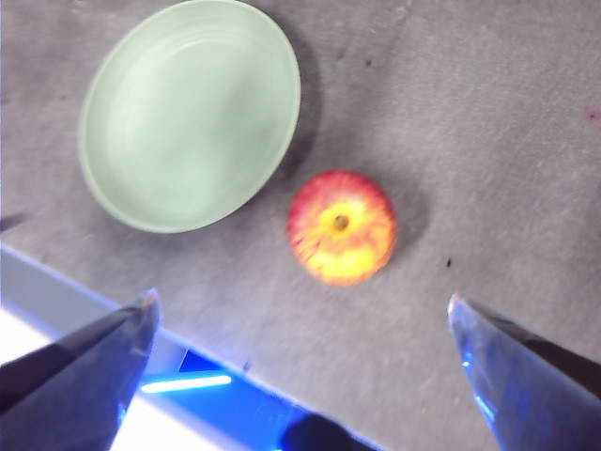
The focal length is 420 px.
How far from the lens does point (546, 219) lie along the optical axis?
277mm

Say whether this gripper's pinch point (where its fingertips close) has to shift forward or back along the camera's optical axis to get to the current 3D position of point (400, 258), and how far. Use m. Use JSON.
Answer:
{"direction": "forward", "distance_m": 0.165}

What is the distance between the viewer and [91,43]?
424 mm

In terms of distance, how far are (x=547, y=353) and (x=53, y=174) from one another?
438mm

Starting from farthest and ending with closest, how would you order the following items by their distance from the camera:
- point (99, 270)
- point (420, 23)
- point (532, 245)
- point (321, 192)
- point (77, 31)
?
point (77, 31), point (99, 270), point (420, 23), point (532, 245), point (321, 192)

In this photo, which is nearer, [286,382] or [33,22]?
[286,382]

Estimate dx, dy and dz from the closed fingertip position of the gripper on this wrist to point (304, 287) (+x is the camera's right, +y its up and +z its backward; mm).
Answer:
(-2, -22, -182)

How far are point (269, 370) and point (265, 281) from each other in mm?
65

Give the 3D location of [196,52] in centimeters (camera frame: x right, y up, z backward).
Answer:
(-10.0, 15.5, -38.4)

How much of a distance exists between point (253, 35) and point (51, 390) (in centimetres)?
35.1

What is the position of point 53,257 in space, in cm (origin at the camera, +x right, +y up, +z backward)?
(-23.1, -3.1, -38.7)

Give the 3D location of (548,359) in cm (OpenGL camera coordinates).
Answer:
(4.6, -2.6, -8.1)

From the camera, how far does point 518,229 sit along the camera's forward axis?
280 millimetres

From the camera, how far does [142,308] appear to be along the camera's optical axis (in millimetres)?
105

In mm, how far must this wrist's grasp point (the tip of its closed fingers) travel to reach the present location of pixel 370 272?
127

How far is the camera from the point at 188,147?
36.7 cm

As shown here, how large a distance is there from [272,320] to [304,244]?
0.091 m

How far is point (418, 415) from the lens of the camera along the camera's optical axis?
0.909 feet

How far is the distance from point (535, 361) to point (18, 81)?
53.2cm

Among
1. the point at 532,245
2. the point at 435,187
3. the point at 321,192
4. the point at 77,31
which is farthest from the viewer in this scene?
the point at 77,31

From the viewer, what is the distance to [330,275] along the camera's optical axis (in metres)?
0.253

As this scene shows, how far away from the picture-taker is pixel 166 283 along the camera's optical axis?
1.145 ft

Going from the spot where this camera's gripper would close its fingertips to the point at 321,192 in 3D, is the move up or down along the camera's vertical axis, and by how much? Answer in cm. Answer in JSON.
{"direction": "up", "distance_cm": 4.5}

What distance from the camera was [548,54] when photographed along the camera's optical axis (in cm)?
29.5

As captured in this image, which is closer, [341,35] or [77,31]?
[341,35]

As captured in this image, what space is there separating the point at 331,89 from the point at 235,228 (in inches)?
5.35

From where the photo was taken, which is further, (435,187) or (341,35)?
(341,35)
